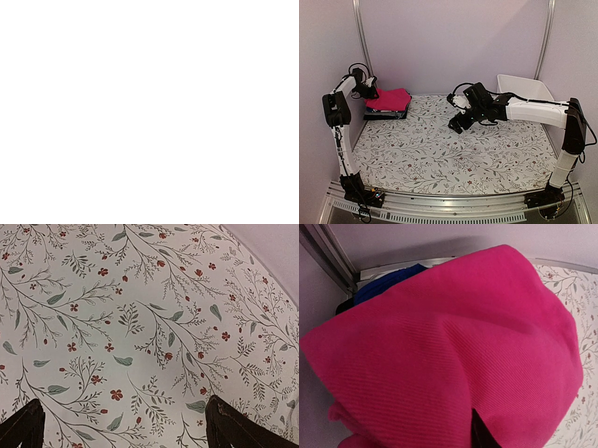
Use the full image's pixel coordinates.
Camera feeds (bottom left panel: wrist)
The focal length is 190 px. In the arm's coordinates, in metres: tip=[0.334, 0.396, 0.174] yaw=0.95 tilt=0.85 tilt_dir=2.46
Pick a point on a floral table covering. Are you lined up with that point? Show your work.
Floral table covering: at (127, 320)
Going straight down, the gripper lands at: (115, 398)
Gap right in the image ≈ 0.018 m
Gap up in the image ≈ 0.114 m
Image right, in the arm's axes = (cos(yaw), sin(yaw)) = (cos(0.95), sin(0.95)) = (0.582, 0.813)
Image up, in the arm's axes = (-sin(yaw), cos(yaw)) = (-0.813, 0.582)
Move = gap right · image right + gap up · image up = 0.018 · (0.582, 0.813) + 0.114 · (-0.813, 0.582) = (-0.082, 0.081) m
Goal = tip + move = (0.334, 0.396) + (-0.082, 0.081) = (0.252, 0.477) m
Length of the move = √((-0.082)² + 0.081²) = 0.115 m
Lined up (within 0.02 m)? 0.115 ≥ 0.02, so no
